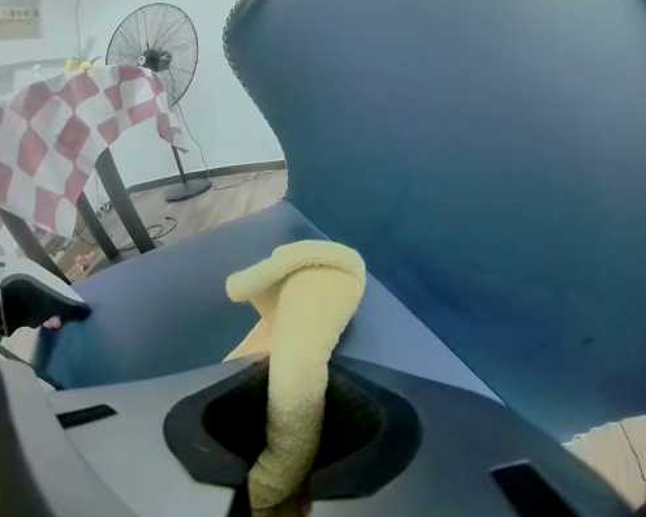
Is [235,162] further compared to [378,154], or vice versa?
[235,162]

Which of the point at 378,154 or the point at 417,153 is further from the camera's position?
the point at 378,154

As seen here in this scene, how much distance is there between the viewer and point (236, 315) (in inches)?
5.66

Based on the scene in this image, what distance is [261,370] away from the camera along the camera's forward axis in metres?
0.079

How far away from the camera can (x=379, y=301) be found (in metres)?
0.159

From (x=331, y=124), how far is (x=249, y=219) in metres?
0.158

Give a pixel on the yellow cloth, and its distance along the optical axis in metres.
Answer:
[302,298], 0.092 metres

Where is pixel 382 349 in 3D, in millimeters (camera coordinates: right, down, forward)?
(42, 63, 130)

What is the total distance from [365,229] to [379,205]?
29mm

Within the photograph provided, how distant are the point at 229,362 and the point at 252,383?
1.9 centimetres

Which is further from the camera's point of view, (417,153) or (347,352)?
(347,352)

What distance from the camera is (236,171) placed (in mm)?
1611

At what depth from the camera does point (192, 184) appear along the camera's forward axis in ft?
4.639

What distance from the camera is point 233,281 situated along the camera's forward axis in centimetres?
9.5

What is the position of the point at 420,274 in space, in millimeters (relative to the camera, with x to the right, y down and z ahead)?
(68, 11, 134)

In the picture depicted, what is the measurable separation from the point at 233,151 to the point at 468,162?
1926 mm

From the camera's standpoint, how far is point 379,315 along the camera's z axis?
0.150 meters

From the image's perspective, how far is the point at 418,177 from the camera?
106 mm
